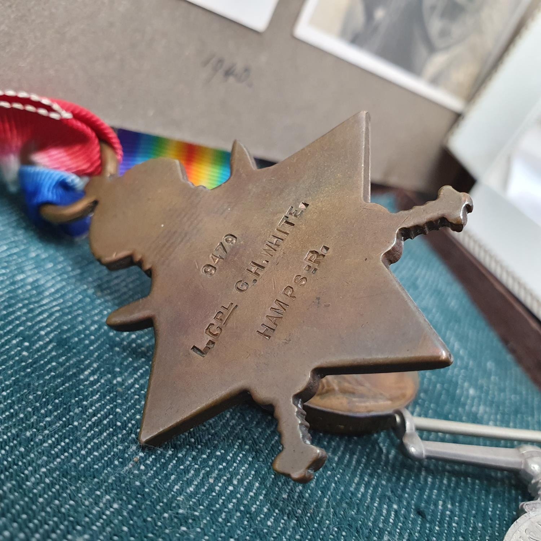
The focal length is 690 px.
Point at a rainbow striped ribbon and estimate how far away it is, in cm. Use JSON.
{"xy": [181, 151], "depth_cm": 12.8}
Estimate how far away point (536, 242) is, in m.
0.126
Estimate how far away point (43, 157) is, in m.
0.107
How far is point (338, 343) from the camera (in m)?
0.080
